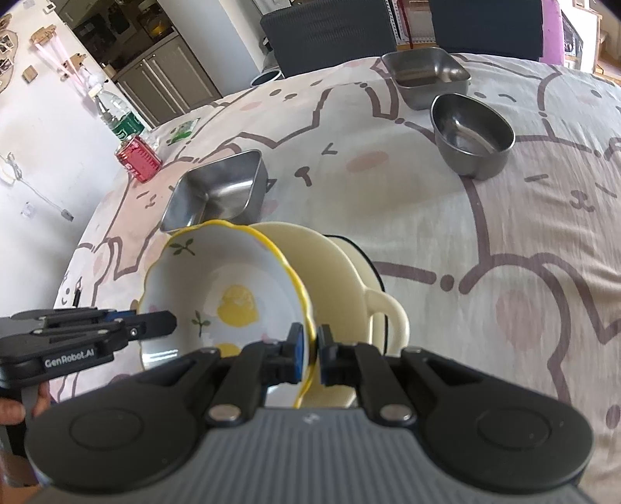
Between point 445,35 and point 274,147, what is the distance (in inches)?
31.38

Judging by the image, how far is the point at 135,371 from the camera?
0.291 m

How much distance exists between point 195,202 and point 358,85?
31.7 cm

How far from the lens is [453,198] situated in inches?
10.09

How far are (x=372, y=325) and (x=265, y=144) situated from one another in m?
0.350

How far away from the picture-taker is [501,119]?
0.226 m

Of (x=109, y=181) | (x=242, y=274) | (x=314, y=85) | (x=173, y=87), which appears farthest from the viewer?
(x=173, y=87)

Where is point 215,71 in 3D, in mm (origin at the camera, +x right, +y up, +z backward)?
(-755, 1550, -1864)

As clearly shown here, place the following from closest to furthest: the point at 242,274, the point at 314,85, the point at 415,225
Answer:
the point at 242,274 < the point at 415,225 < the point at 314,85

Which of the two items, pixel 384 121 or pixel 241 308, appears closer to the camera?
pixel 241 308

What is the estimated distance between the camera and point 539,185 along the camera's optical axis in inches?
8.82

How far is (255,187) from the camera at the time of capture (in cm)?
29.8

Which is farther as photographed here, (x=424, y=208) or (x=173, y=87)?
(x=173, y=87)

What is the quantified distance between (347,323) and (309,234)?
0.185 feet

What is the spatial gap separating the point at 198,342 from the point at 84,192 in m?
1.099

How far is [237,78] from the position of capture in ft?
6.298

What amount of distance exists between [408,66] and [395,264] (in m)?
0.349

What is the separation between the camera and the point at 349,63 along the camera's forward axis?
457 mm

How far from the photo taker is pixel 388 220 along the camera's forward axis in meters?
0.271

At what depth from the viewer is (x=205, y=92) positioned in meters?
2.076

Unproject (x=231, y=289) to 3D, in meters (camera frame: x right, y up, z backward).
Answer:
(-0.053, -0.018, -0.192)

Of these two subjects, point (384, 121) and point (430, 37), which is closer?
point (384, 121)

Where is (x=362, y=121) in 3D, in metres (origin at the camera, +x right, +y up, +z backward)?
(0.073, 0.195, -0.358)
